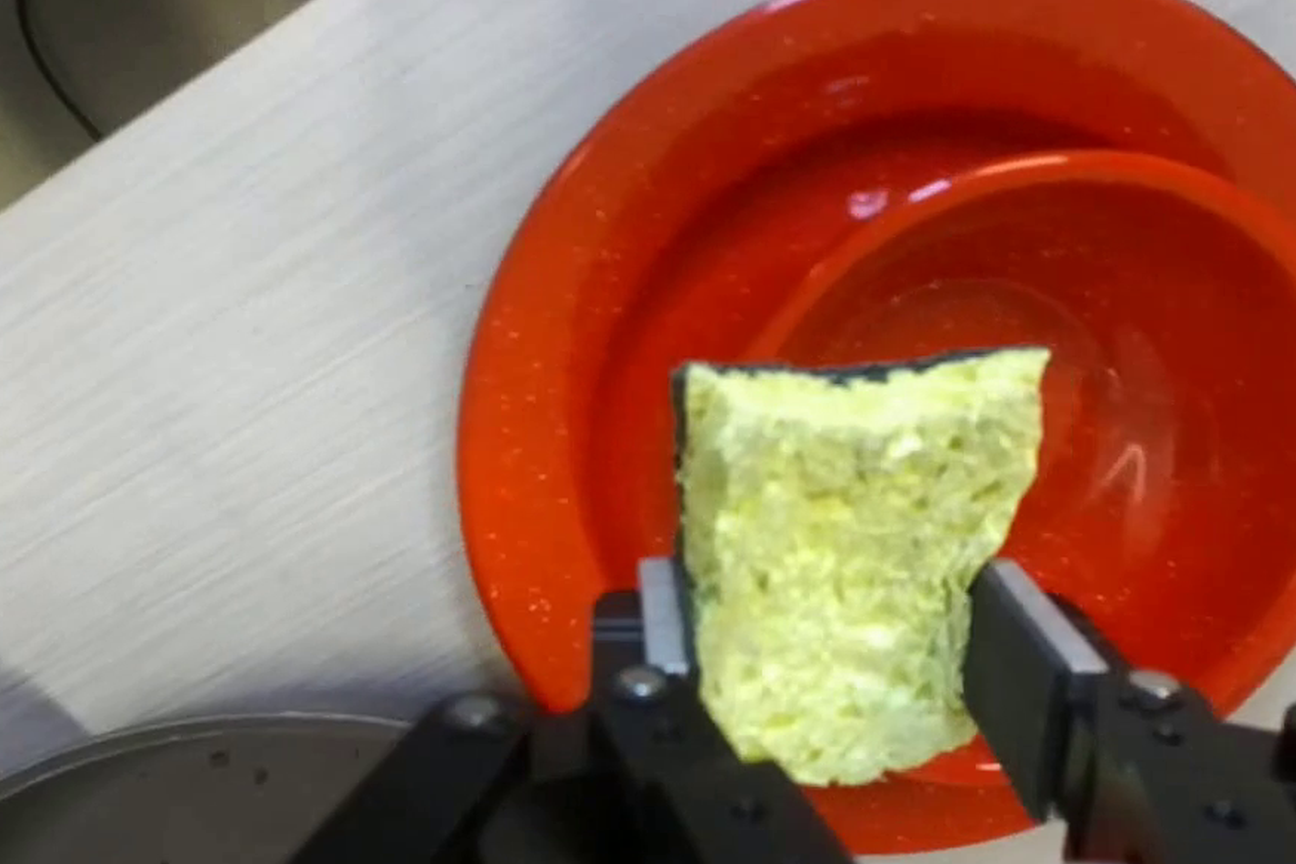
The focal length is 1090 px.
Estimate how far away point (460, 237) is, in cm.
29.2
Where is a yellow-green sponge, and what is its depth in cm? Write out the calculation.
Location: (865, 546)
Opposite edges: (861, 371), (878, 780)
Apparent size = sqrt((878 - 861)^2 + (780 - 371)^2) = 409 px
Real size: about 6.4 cm
Distance = focal length * real size / apparent size = 1090 * 6.4 / 409 = 17.1 cm
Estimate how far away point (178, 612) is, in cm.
33.4
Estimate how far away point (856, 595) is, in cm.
15.9
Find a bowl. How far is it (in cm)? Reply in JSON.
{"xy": [1198, 363], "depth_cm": 28.4}
